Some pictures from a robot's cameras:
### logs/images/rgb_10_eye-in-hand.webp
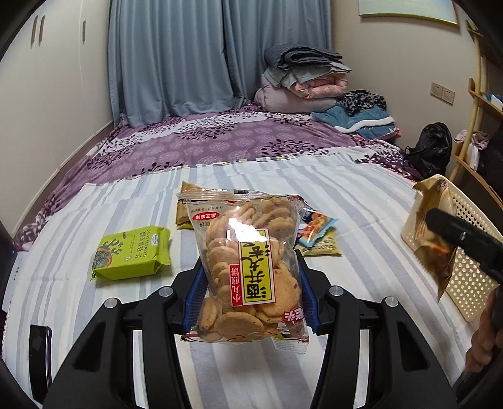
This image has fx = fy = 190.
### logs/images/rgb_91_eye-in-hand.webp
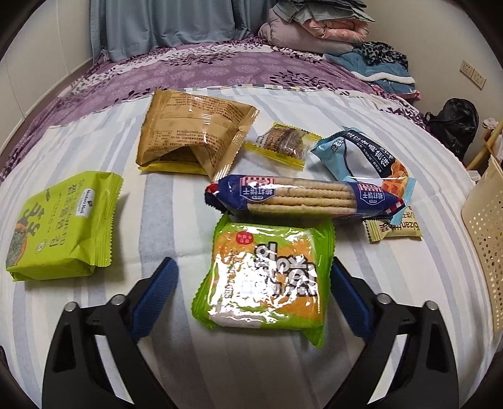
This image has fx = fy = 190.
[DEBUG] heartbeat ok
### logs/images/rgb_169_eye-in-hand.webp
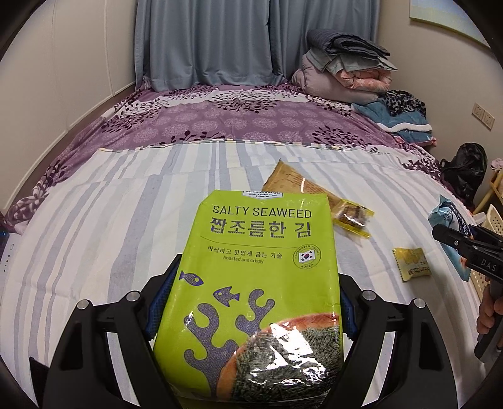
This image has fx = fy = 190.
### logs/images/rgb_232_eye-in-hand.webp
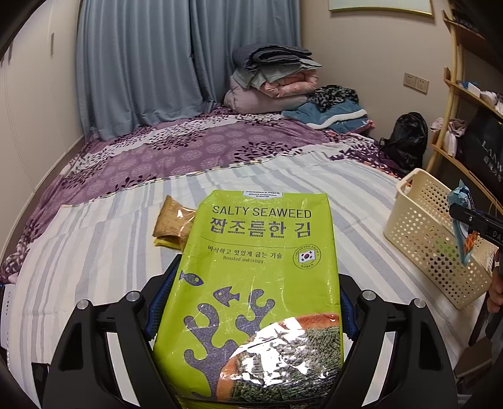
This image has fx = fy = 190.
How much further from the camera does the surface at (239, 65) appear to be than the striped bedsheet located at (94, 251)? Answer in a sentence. My estimate is 846 mm.
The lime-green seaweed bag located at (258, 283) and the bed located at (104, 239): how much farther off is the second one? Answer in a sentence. It's 256 mm deeper.
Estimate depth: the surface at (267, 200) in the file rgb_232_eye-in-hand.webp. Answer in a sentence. It's 120 mm away.
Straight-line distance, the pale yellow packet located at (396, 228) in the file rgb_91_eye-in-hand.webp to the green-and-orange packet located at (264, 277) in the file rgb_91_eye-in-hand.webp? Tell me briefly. About 122 mm.
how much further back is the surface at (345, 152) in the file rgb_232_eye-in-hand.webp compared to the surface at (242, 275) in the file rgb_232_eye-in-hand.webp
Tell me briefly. Something like 729 mm.
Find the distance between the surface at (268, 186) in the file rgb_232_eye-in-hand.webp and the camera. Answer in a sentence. It's about 477 mm away.
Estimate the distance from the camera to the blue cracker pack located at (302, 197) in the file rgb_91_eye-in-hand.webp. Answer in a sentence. That's 103 mm.
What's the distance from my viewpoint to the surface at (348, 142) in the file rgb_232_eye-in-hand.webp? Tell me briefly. 906 mm from the camera.
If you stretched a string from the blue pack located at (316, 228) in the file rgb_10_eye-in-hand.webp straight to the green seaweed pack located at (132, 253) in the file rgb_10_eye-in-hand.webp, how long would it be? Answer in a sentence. It comes to 283 mm.
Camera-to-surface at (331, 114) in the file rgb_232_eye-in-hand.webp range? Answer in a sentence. That's 1074 mm.
